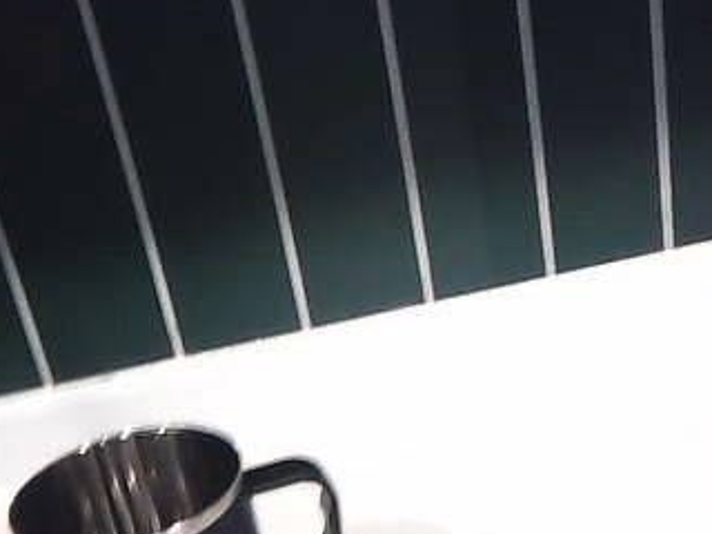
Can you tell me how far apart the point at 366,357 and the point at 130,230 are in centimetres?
15.7

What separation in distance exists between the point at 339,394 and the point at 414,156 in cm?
15.0

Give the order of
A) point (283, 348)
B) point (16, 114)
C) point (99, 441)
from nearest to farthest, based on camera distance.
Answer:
point (99, 441) < point (16, 114) < point (283, 348)

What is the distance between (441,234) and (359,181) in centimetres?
6.1

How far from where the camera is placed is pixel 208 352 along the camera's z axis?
602 mm

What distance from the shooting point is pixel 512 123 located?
59.5cm

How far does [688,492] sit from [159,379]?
29.9 cm

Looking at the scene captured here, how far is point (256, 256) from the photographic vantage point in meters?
0.590

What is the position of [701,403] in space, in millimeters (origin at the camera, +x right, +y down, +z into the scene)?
(194, 77, 564)

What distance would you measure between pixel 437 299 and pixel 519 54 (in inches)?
5.93

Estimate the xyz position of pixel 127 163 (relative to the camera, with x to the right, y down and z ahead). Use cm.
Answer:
(-12.5, -5.6, 56.0)

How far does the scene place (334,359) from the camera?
1.985 feet

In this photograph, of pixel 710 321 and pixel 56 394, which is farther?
pixel 710 321

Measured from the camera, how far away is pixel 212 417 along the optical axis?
60.1cm

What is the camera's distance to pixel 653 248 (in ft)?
2.089

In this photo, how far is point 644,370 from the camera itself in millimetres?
612

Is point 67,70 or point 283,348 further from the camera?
point 283,348

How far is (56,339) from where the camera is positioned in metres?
0.582

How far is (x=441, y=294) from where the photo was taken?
2.032ft

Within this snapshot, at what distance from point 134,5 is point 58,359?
0.668 feet

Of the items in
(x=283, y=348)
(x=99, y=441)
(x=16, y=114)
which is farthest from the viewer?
(x=283, y=348)

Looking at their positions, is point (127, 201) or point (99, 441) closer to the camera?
point (99, 441)

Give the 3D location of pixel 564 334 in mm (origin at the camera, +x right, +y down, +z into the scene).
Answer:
(129, 42, 627)
